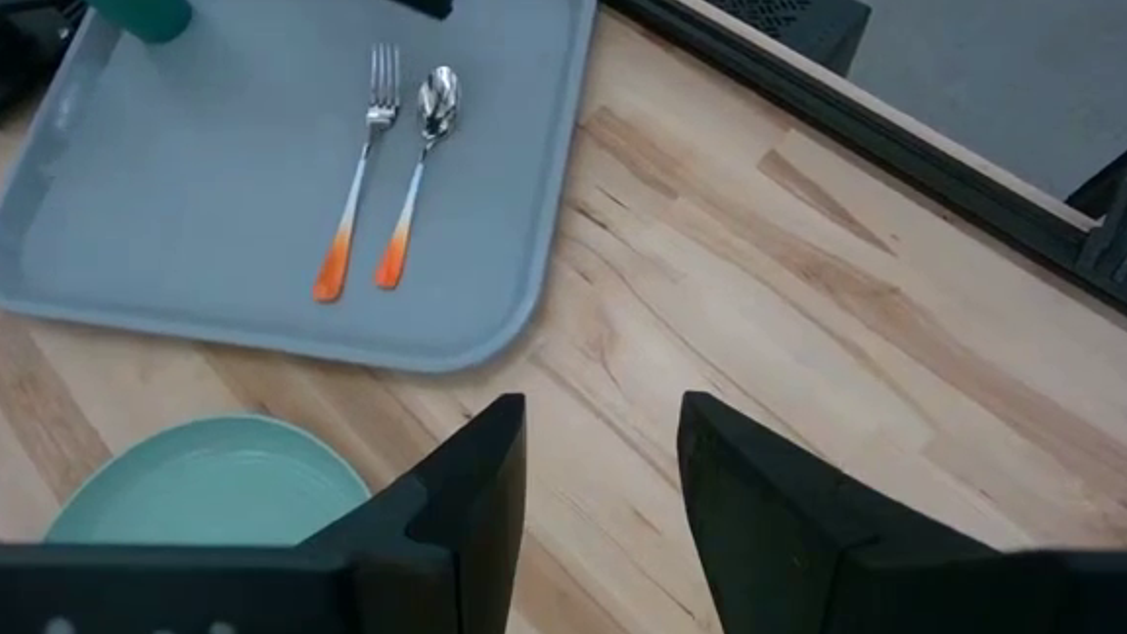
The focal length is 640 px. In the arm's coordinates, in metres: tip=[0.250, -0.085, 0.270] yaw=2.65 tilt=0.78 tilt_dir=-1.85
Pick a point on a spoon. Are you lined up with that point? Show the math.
Spoon: at (439, 92)
Spot straight below the gripper: (661, 534)
Gap right in the image ~ -0.149 m
Gap up in the image ~ 0.322 m
Image right, in the arm's axes = (cos(yaw), sin(yaw)) = (cos(2.65), sin(2.65)) = (-0.882, 0.472)
Image up, in the arm's axes = (-sin(yaw), cos(yaw)) = (-0.472, -0.882)
Move = gap right * image right + gap up * image up = -0.149 * (-0.882, 0.472) + 0.322 * (-0.472, -0.882) = (-0.021, -0.354) m
New position = tip + move = (0.250, -0.085) + (-0.021, -0.354) = (0.229, -0.439) m
Distance to move = sqrt((-0.021)**2 + (-0.354)**2) = 0.355 m
Lined up (within 0.02 m)? 0.355 >= 0.02, so no
